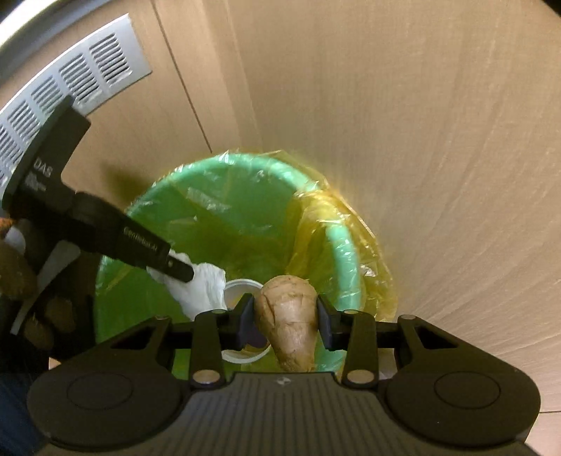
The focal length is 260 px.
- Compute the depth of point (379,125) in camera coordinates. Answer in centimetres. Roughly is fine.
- Estimated at 16 cm.
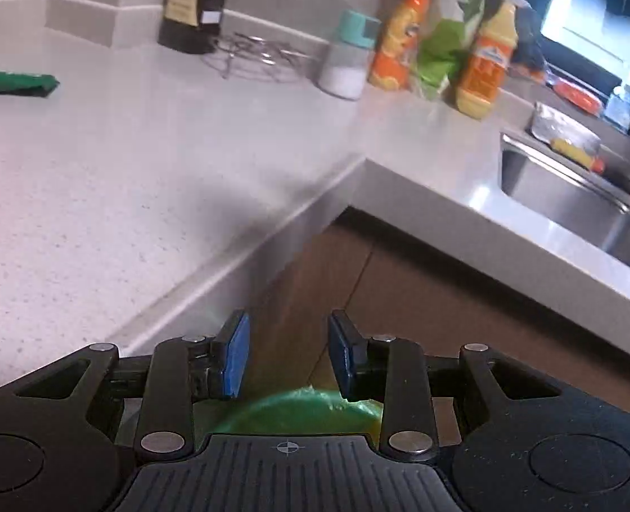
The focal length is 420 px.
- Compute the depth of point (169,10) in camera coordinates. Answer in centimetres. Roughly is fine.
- Estimated at 50 cm.
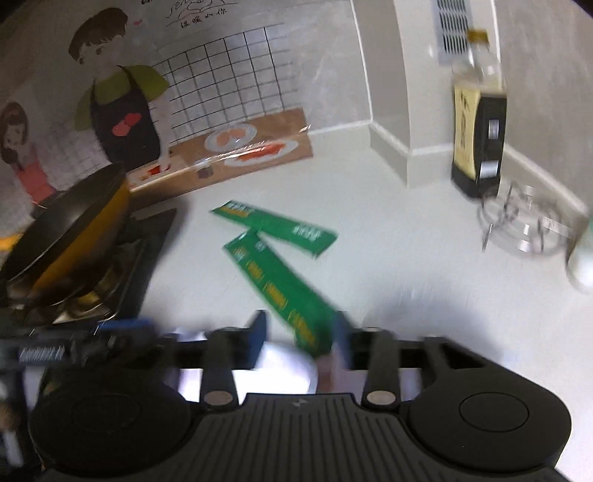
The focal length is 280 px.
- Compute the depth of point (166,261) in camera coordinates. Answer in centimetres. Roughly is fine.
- Estimated at 42 cm.
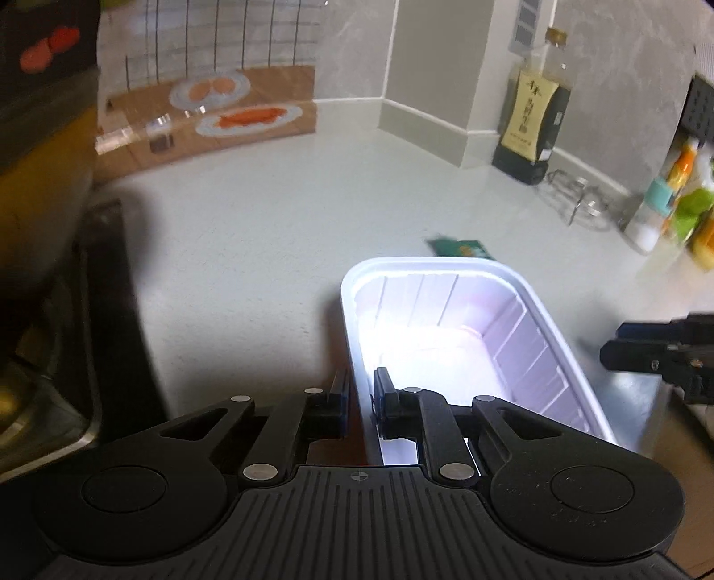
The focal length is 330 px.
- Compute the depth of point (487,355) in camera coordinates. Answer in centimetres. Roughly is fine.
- Estimated at 20 cm.
